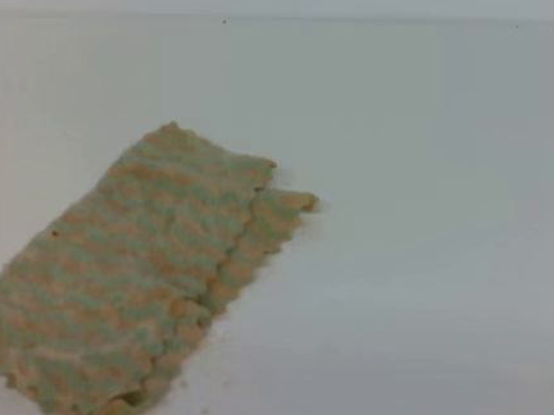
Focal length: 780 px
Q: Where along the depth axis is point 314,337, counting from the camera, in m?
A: 0.362 metres.
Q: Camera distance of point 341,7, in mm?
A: 631 millimetres.
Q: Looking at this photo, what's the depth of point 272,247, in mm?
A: 408 millimetres.
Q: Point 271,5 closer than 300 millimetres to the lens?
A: No.
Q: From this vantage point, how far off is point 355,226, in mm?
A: 423 millimetres.
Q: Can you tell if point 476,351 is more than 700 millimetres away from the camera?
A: No.
